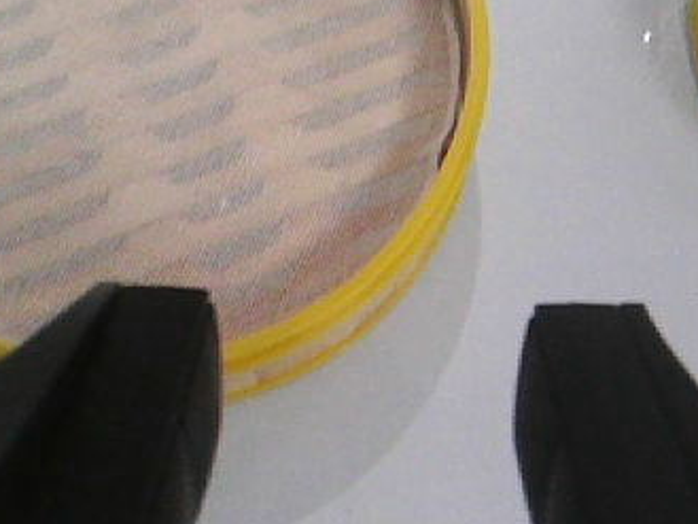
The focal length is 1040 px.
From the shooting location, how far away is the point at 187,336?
0.111m

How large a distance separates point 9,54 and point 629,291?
0.241 meters

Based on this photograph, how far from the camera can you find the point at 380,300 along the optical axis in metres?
0.337

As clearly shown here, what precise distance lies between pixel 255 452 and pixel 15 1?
0.610ft

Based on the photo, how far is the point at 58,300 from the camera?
0.343 meters

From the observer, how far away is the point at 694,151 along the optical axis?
15.56 inches

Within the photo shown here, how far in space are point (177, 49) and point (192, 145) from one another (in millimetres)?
40

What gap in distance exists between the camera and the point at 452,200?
33.7cm

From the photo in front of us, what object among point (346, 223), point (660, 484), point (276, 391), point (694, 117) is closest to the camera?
point (660, 484)

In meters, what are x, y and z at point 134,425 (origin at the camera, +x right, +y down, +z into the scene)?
(-0.019, 0.014, 0.098)

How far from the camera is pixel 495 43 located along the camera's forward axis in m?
0.407

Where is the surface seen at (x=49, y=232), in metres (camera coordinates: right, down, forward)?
(-0.100, -0.010, 0.353)

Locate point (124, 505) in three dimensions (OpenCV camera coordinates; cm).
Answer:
(-1.8, 1.9, 8.9)

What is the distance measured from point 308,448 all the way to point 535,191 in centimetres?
12.5

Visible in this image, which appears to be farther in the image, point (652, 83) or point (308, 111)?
point (652, 83)

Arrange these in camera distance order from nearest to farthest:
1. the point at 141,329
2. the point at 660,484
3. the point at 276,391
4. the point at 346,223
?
the point at 660,484 → the point at 141,329 → the point at 346,223 → the point at 276,391

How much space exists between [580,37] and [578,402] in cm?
33.4

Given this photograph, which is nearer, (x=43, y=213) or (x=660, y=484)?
(x=660, y=484)

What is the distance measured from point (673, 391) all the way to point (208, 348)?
0.154 ft

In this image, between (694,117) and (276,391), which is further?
(694,117)

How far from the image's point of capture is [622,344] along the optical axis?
10.6cm

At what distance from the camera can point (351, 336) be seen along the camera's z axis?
1.169 ft

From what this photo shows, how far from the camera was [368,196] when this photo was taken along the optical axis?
0.351 m
